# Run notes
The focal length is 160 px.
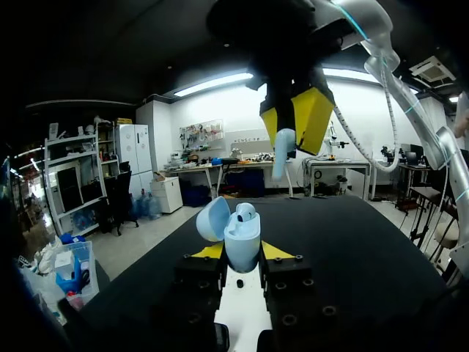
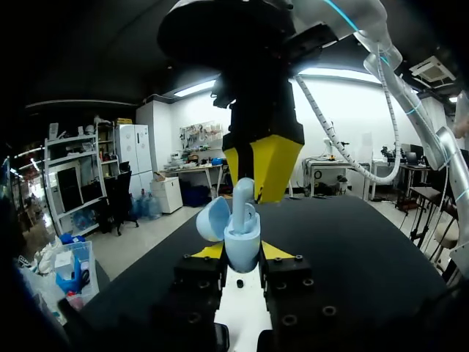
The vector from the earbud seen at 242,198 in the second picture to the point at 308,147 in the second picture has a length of 9.9 ft.
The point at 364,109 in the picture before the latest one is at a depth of 7.3 ft.
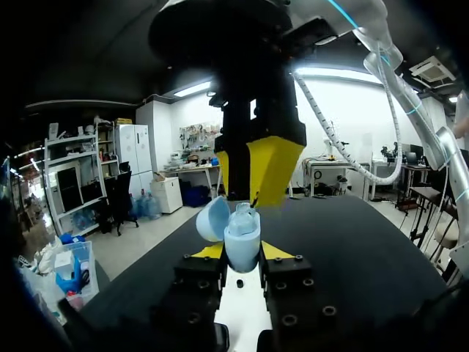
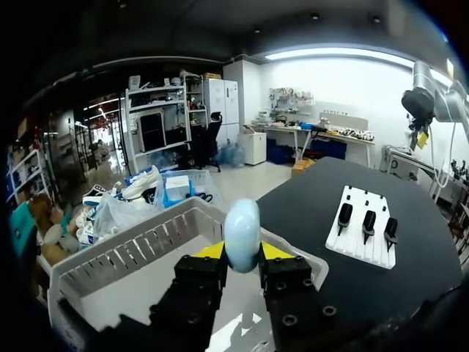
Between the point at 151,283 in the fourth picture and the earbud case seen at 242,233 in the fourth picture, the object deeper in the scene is the point at 151,283 in the fourth picture.
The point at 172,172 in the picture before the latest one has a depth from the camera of 9.9 ft.
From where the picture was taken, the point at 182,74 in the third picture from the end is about 8.7 ft away.
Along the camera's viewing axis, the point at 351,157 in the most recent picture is 8.4 ft out.
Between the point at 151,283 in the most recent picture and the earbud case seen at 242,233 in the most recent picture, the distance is 0.7 ft.
